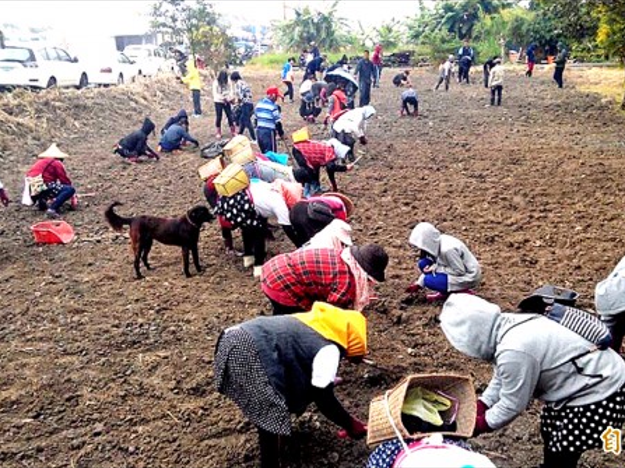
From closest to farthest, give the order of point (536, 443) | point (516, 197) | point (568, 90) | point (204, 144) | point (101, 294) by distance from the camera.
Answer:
point (536, 443) → point (101, 294) → point (516, 197) → point (204, 144) → point (568, 90)

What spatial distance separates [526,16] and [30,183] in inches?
1013

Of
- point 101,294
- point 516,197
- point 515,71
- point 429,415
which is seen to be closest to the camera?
point 429,415

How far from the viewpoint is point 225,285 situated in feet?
20.8

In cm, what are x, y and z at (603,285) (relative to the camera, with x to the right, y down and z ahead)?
(190, 34, 410)

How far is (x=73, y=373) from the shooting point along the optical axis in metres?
4.76

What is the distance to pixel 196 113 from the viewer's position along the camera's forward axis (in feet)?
58.0

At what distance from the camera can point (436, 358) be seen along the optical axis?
4.78 meters

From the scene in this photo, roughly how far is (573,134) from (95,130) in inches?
436

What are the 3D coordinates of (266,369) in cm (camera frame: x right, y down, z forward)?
(-23, 69, 316)

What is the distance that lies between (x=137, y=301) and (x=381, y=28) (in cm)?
3371

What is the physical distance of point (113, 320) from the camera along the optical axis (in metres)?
5.64

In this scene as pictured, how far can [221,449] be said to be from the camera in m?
3.87

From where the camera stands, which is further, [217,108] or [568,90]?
[568,90]

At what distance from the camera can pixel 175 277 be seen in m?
6.64

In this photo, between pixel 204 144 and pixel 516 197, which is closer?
pixel 516 197

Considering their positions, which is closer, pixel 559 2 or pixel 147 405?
pixel 147 405

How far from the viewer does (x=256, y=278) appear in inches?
253

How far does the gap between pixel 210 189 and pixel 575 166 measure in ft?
20.8

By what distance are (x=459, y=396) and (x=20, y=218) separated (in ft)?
24.5

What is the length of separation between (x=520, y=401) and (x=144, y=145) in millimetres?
10414

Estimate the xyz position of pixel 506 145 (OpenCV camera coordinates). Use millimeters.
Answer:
(3838, -1740, 12383)

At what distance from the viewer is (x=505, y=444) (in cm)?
378
